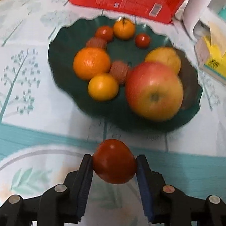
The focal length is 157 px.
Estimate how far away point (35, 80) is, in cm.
18.6
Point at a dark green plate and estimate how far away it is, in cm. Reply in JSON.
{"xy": [61, 59], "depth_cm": 18.7}
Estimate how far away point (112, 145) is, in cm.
11.4
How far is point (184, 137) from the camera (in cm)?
20.4
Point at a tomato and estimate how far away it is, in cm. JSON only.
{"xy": [114, 161], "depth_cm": 10.8}
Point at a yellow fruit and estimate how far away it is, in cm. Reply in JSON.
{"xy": [163, 57], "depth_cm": 19.0}
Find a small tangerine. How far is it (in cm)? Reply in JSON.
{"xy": [124, 28], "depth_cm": 23.9}
